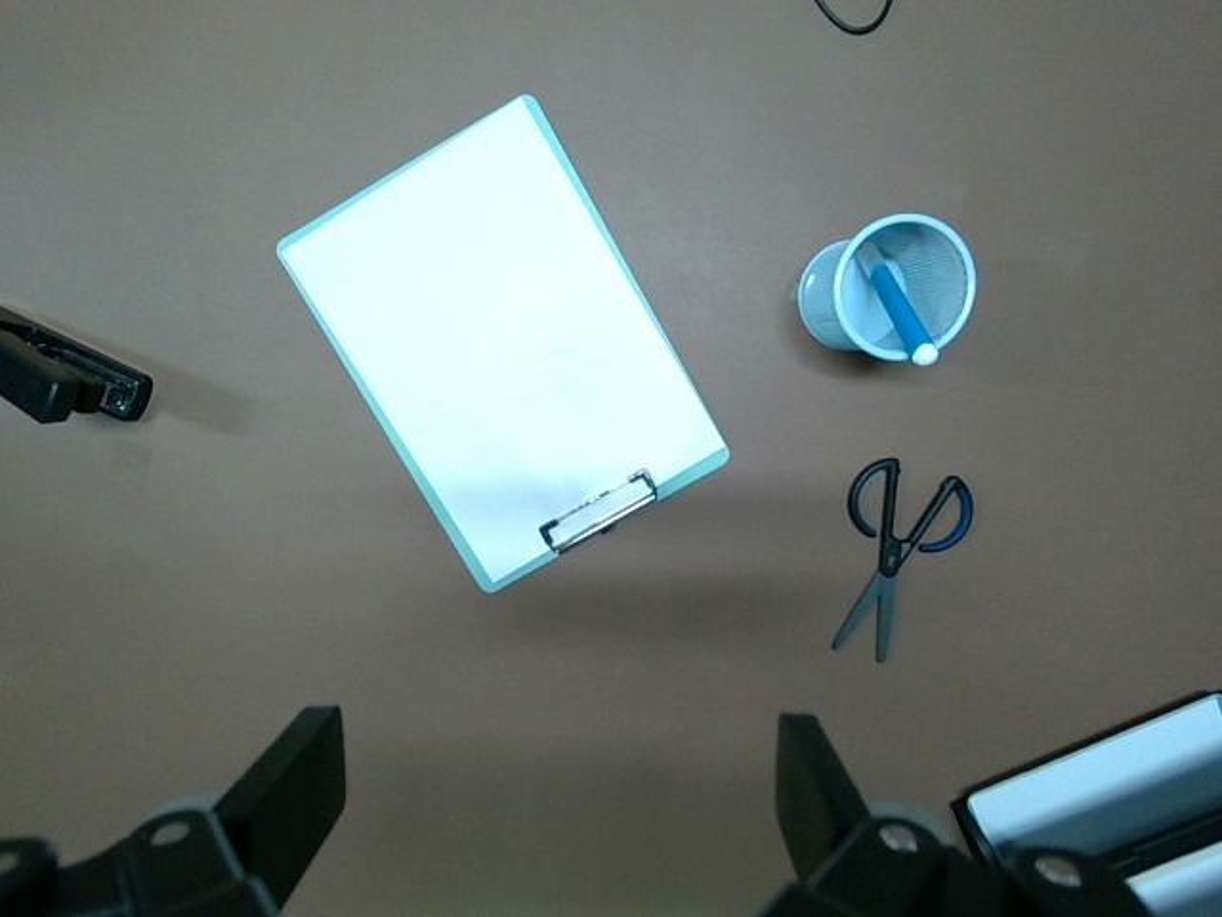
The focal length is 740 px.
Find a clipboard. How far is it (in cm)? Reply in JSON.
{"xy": [472, 291], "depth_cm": 55.0}
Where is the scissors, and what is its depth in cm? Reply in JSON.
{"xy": [892, 549], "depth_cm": 57.3}
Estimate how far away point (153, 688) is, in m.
0.59
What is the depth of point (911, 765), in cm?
60.1
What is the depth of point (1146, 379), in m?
0.56
